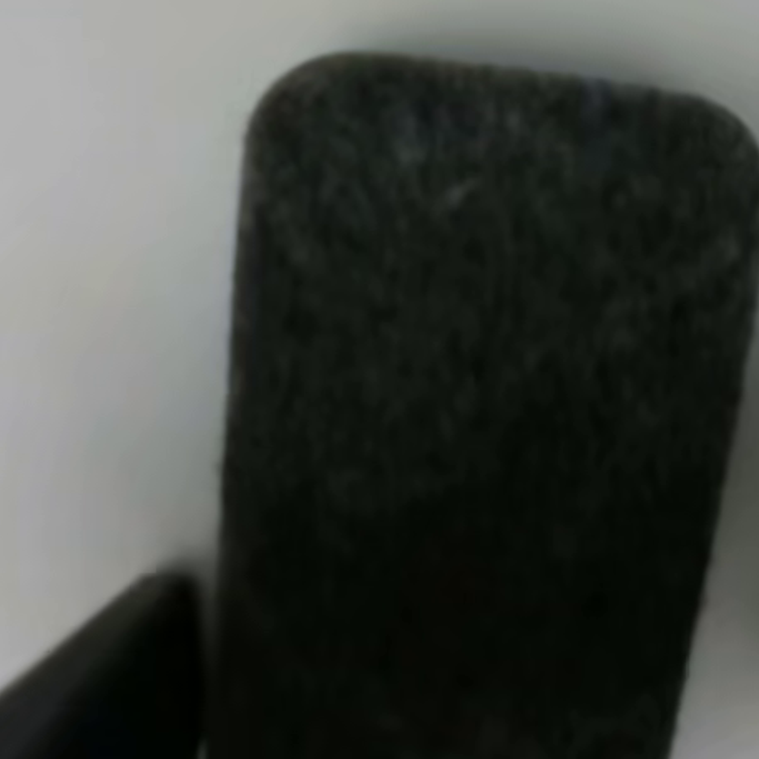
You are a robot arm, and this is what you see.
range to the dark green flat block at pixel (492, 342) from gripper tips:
0.036 meters
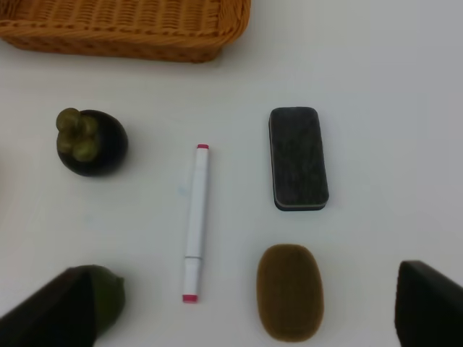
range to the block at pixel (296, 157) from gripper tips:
0.312 meters
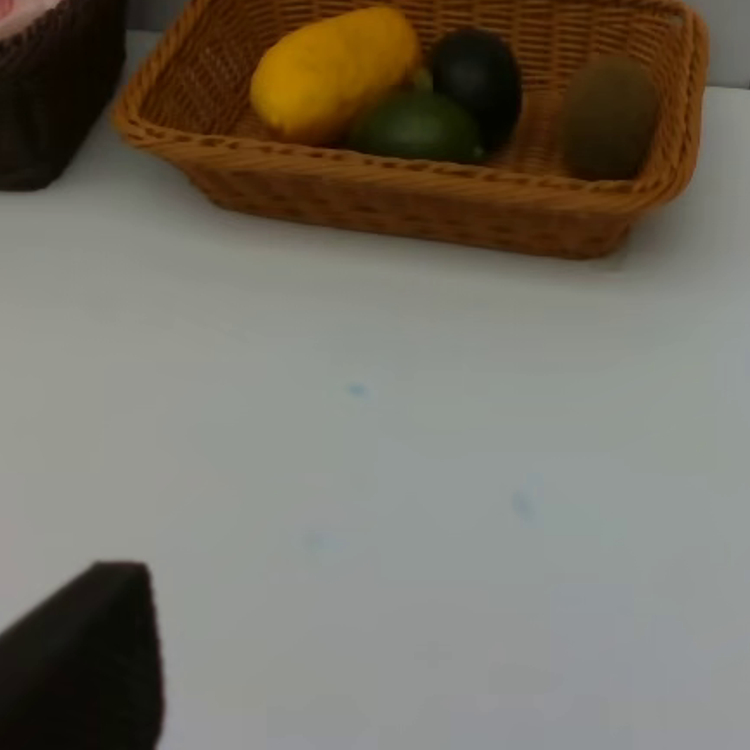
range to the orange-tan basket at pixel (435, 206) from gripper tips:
0.423 meters
